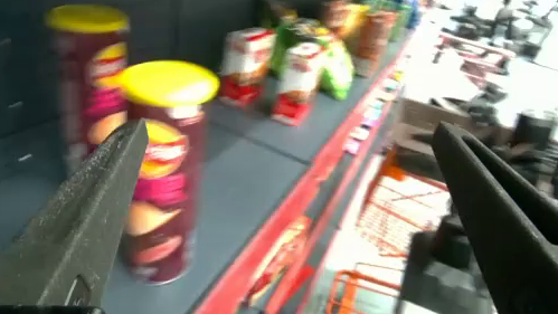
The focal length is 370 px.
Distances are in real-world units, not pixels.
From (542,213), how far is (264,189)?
0.455 meters

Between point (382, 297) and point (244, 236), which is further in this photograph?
point (382, 297)

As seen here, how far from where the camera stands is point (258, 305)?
33.99 inches

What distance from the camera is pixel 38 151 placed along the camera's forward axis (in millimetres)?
459

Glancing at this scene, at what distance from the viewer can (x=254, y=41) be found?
28.37 inches

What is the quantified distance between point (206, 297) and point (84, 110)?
273mm

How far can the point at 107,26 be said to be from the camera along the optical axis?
1.323 feet

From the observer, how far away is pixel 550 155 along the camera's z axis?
54.7 centimetres

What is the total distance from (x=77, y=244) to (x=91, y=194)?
0.59 inches

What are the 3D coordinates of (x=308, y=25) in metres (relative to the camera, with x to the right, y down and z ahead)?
(0.072, -0.330, 0.913)

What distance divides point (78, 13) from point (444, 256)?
2.299ft

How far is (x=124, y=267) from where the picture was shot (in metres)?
0.372

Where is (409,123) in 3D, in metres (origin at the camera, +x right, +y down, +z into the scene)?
(0.399, -0.103, 1.135)

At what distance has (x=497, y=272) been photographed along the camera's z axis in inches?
3.81

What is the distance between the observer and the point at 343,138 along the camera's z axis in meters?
0.797

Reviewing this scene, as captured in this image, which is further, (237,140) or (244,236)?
(237,140)

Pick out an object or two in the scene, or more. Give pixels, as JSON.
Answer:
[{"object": "orange wire cart", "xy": [389, 210]}]

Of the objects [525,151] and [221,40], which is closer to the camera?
[525,151]
